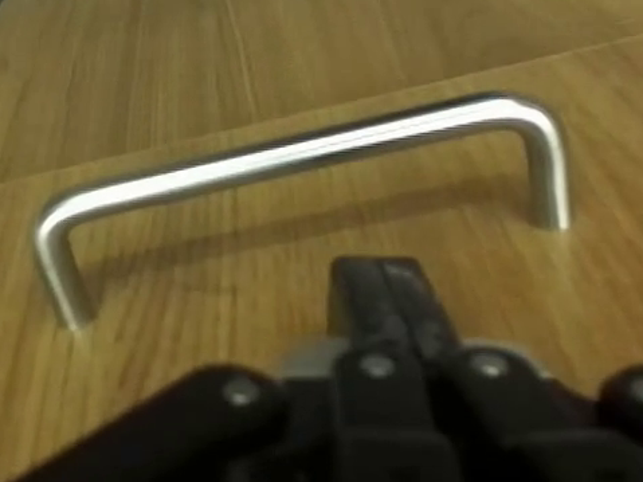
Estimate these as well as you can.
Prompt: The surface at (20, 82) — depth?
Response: That's 63.1 cm.

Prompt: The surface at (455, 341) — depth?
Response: That's 14.1 cm.

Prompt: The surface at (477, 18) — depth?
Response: That's 56.9 cm.

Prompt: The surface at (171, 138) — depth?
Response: That's 51.2 cm.

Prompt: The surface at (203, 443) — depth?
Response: That's 11.0 cm.

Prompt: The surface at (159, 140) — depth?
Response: That's 51.5 cm.

